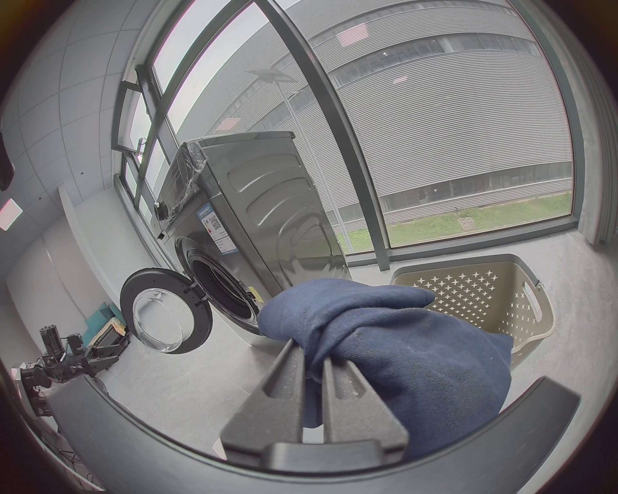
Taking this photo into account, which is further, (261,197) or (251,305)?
(251,305)

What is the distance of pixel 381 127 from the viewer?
2.028 ft

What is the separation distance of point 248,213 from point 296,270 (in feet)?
0.61

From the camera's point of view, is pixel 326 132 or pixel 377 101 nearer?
pixel 377 101

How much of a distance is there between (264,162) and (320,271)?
1.146 ft

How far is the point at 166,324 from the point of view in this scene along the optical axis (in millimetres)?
552

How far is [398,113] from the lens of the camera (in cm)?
55.4

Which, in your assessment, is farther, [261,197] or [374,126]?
[374,126]

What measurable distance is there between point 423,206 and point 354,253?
491mm

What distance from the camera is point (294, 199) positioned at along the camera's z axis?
460 mm

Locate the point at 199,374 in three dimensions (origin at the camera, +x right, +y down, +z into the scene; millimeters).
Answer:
(-674, 789, 747)

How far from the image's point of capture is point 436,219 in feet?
2.52

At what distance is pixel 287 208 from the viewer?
431 mm

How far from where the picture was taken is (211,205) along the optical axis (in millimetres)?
269

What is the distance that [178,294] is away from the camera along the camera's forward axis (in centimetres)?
57.2

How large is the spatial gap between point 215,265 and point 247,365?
659mm

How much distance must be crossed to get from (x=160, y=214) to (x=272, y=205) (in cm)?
35.5

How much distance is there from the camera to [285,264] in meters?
0.39

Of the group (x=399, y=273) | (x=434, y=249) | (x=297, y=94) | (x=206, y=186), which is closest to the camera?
(x=206, y=186)

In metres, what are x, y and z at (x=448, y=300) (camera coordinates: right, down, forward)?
(0.417, 0.162, 0.396)

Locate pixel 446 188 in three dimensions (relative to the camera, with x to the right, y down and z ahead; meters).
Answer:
(0.685, -0.290, 0.660)

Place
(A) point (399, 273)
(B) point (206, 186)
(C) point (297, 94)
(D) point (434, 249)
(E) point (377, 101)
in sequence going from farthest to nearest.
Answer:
(D) point (434, 249)
(C) point (297, 94)
(E) point (377, 101)
(A) point (399, 273)
(B) point (206, 186)

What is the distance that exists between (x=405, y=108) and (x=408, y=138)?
0.14 meters
